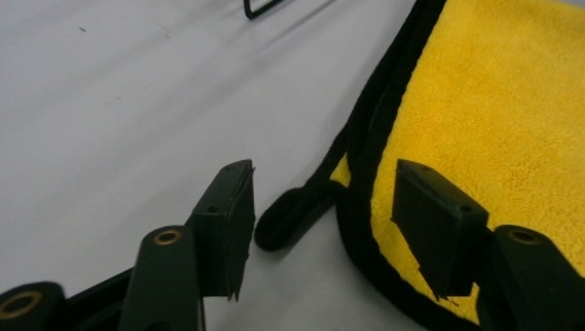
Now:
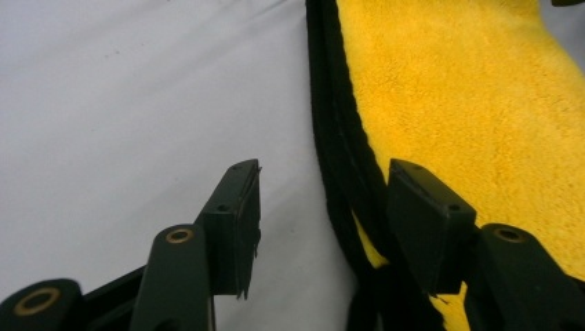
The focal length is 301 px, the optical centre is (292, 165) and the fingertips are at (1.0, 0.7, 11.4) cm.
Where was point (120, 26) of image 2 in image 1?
[119, 69]
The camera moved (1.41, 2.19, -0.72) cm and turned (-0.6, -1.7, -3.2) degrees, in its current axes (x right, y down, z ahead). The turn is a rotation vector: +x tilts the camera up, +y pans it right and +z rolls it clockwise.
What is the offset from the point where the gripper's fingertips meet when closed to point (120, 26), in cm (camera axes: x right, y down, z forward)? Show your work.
Same point in image 1: (119, 69)
Lens distortion: small
With the camera's turn undone = (119, 69) rotated by (0.6, 1.7, 3.2) degrees = (136, 58)
Parallax in y = 58 - 26 = 32 px
Pixels from centre = 58 - 165 = -107 px
Depth = (focal length * move down - pixels from centre * move ahead) / parallax = (301 * 2.19 - (-107) * (-0.72)) / 32 = (659.19 - 77.04) / 32 = 582.15 / 32 = 18.2 cm
Right of the camera ~ -10.6 cm
Down from the camera ~ -8.5 cm
Offset = (right, down, depth) - fingertips = (-10.6, -8.5, 18.2) - (1.0, 0.7, 11.4) = (-11.6, -9.2, 6.8) cm
If I closed now, would that point be between the fingertips? no
